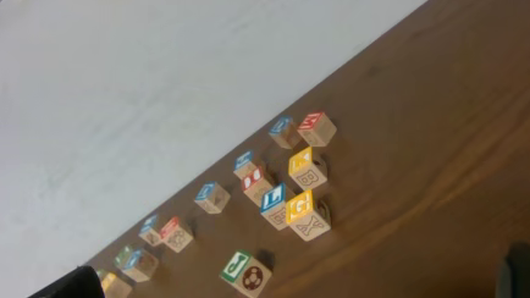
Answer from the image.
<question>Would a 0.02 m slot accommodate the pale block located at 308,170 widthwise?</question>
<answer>No.</answer>
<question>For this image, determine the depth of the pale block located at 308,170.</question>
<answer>Roughly 415 mm.</answer>
